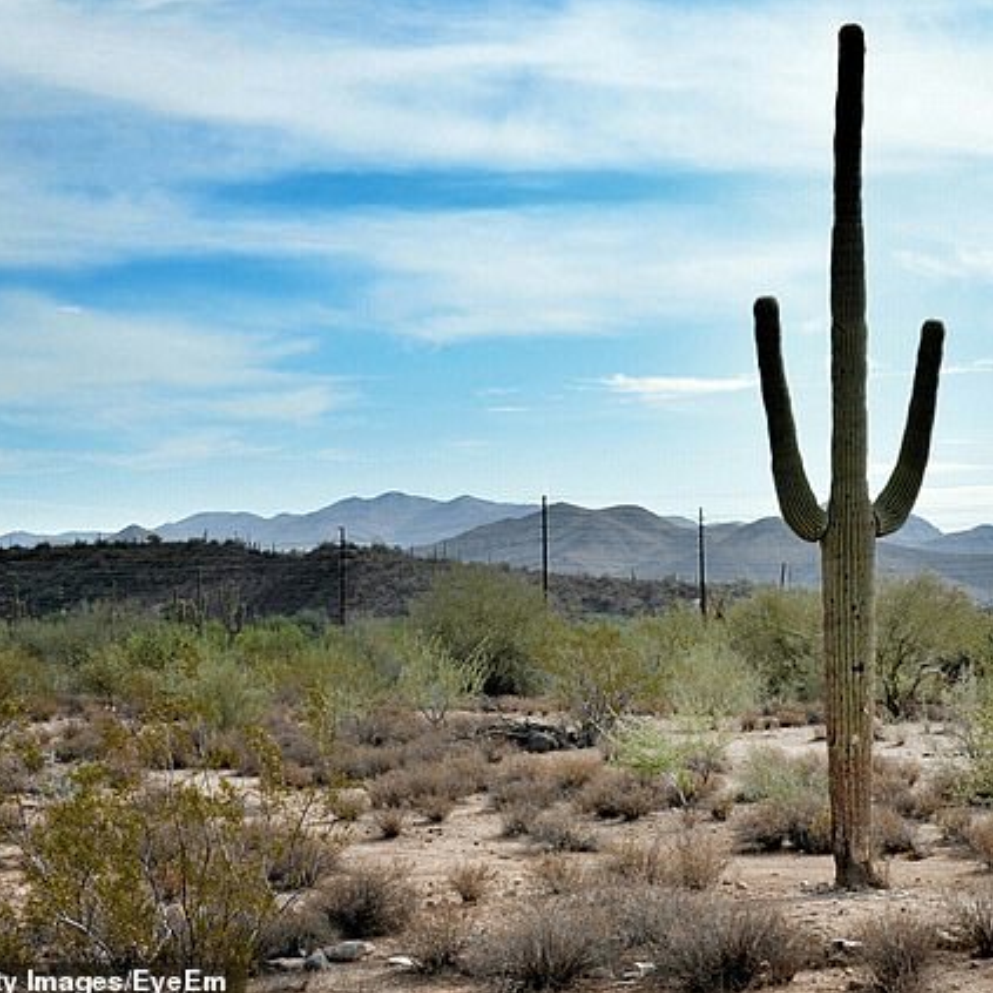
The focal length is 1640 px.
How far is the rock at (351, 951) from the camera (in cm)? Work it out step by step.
Edge pixels: (324, 954), (373, 948)
Real size ≈ 37.0 cm
Apparent size = √((373 - 324)² + (954 - 948)²) = 49 px
Depth = focal length × real size / apparent size = 1640 × 37.0 / 49 = 1238.4 cm
